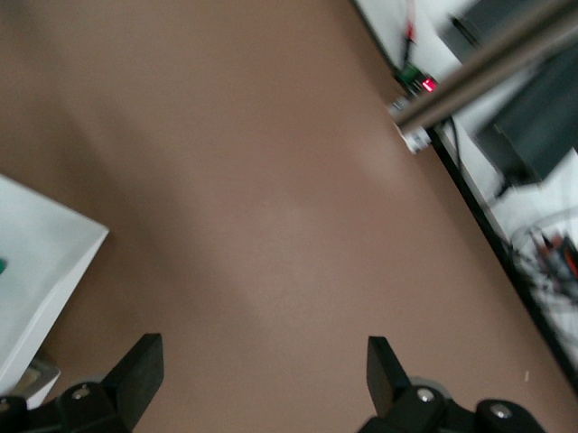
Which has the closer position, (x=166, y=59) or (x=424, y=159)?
(x=166, y=59)

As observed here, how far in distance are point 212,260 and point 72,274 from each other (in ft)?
0.531

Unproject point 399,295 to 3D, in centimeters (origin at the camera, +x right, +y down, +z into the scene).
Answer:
(16.0, 11.4, 51.4)

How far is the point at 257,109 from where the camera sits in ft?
1.619

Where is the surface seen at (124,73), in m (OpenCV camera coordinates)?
(-0.222, -0.192, 0.460)

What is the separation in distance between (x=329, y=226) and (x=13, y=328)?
1.246ft

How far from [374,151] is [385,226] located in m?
0.114

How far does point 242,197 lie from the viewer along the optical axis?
0.479m

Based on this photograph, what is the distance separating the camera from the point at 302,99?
50.8cm

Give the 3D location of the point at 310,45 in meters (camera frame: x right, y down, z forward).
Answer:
(0.028, -0.257, 0.517)

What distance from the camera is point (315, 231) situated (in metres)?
0.496

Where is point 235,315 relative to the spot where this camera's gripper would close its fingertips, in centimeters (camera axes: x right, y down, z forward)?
(-6.4, 7.1, 30.4)

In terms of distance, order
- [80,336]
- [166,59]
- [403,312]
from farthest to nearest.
[403,312] > [166,59] > [80,336]

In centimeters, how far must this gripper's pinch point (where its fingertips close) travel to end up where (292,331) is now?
33.1

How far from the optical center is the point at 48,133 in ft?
1.432

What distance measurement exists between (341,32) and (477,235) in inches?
14.93

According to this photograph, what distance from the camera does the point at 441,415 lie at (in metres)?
0.098

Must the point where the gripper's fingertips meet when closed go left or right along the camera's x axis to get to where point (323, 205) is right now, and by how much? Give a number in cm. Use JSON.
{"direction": "right", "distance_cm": 5.7}

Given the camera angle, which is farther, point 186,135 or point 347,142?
point 347,142

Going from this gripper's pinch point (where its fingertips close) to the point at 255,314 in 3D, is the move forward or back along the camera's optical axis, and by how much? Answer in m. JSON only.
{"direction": "forward", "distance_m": 0.309}

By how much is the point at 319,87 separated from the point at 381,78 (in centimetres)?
10.2

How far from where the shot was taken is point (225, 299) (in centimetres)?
46.7

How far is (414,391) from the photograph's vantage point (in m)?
0.108

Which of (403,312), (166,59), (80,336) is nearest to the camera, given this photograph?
(80,336)

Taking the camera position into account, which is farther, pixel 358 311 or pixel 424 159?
pixel 424 159

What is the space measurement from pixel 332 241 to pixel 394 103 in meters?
0.233

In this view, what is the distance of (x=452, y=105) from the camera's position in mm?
410
